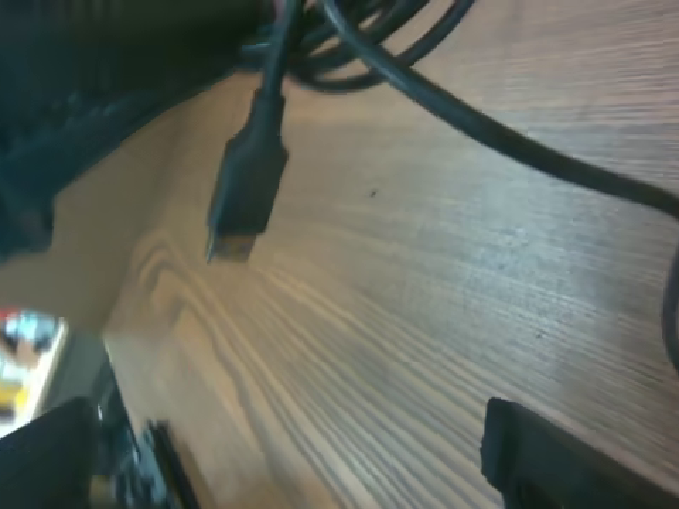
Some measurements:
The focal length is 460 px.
Question: Checking: how far is the spot at pixel (23, 414) from my camera right now? Measure in cm.
Answer: 183.4 cm

Question: how far away is the spot at pixel (662, 84) from the camera in this shot
Measure in cm.
Answer: 20.5 cm

Question: Estimate how far from the lens the spot at pixel (416, 375) is. Measure in cm.
Answer: 25.7 cm

